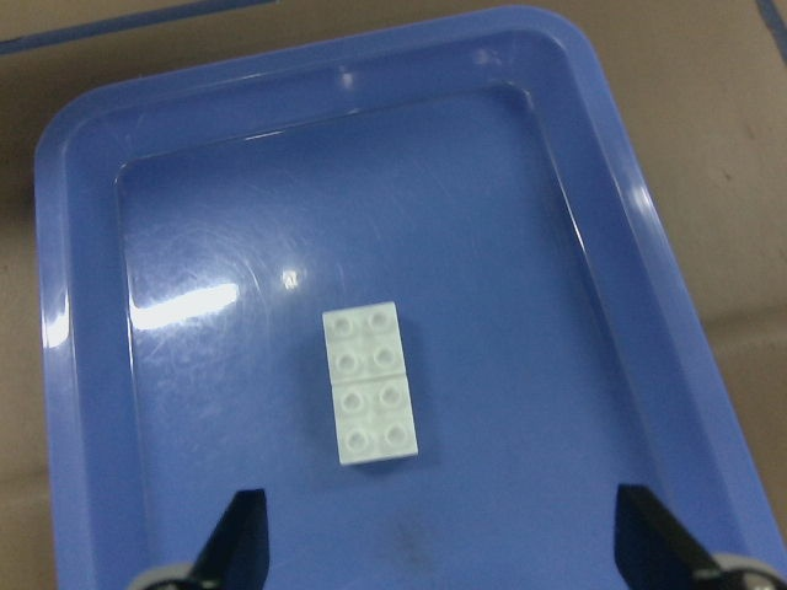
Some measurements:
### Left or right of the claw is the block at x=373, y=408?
The answer is left.

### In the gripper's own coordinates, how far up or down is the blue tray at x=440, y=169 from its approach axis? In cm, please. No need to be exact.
Go 11 cm up.

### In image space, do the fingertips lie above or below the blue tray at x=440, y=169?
The fingertips appear below the blue tray at x=440, y=169 in the picture.

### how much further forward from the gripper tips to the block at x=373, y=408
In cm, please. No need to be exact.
I'd say 7 cm.

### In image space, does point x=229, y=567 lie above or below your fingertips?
In the 2D image, point x=229, y=567 is below the fingertips.

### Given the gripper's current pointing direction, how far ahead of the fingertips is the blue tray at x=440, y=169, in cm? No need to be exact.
Something like 14 cm.

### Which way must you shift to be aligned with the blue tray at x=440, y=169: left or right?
Right, no doubt.

